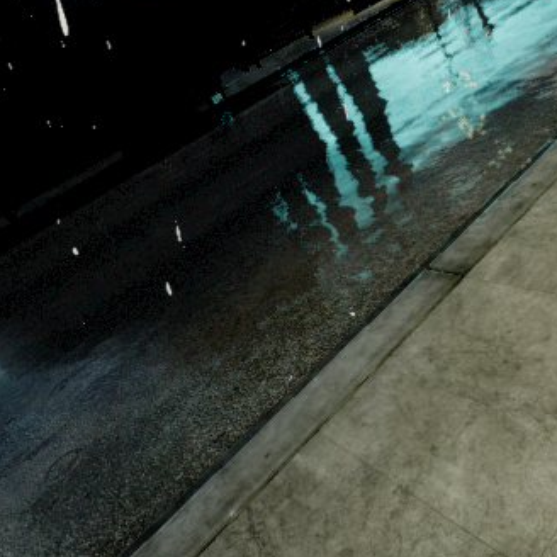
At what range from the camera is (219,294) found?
5591 millimetres

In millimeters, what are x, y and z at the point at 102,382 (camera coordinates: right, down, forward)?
(-1484, 885, 5275)

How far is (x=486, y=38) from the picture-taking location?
9359 millimetres

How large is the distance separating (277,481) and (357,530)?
1.83 feet

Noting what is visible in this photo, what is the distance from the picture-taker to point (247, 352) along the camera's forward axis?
4380 mm

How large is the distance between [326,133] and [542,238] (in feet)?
21.2

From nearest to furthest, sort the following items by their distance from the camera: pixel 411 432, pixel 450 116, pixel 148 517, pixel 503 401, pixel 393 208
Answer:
pixel 503 401 → pixel 411 432 → pixel 148 517 → pixel 393 208 → pixel 450 116

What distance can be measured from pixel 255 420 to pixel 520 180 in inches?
97.7

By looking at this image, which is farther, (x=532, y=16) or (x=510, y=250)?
(x=532, y=16)

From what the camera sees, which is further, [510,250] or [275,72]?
[275,72]

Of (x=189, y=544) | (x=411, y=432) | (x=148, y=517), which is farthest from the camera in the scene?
(x=148, y=517)

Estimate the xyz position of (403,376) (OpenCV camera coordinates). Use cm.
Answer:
(65, 49, 278)

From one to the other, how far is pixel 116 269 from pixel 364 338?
5771mm

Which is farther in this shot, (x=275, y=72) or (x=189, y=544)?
(x=275, y=72)

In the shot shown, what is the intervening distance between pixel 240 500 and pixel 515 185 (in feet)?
8.91

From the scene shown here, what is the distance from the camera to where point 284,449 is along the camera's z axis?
9.18 feet

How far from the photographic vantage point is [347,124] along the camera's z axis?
887 cm

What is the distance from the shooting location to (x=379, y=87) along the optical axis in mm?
10150

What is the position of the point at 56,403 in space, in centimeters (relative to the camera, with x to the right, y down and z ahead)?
(-190, 107, 542)

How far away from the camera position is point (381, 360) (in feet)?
9.69

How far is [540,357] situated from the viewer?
2.36 meters

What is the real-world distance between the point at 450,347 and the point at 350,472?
80 centimetres

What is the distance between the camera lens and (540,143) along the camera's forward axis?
185 inches
